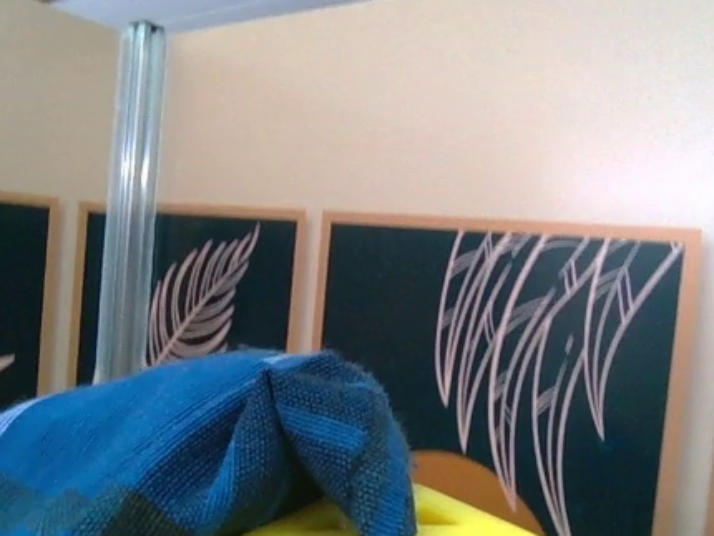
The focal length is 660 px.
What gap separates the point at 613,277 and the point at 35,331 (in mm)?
582

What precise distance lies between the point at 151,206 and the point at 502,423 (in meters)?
0.465

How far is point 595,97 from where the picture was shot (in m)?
0.480

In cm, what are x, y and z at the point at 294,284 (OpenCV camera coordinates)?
(-6.0, 1.6, 63.9)

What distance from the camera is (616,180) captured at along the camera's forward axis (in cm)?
46.8

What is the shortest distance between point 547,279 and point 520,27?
200 mm

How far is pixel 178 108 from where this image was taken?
74.2 cm

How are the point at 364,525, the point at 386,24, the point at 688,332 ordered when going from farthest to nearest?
1. the point at 386,24
2. the point at 688,332
3. the point at 364,525

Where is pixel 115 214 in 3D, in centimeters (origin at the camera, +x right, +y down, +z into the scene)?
(-27.2, -6.0, 74.1)

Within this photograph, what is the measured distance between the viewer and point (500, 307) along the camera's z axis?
0.515 meters

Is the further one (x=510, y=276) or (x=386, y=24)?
(x=386, y=24)

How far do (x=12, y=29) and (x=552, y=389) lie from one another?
604mm

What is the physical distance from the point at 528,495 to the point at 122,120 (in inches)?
22.71

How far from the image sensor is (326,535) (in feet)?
0.246

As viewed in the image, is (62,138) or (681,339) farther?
(62,138)

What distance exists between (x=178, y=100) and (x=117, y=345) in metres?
0.288

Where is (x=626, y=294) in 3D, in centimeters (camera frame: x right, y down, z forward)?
(19.0, 1.9, 45.9)

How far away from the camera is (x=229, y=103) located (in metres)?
0.696

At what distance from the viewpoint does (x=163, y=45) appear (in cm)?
74.8

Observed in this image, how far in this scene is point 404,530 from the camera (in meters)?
0.072

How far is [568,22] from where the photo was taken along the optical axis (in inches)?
19.44

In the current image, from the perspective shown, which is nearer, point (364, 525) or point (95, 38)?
point (364, 525)

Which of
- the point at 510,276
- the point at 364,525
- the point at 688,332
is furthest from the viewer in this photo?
the point at 510,276
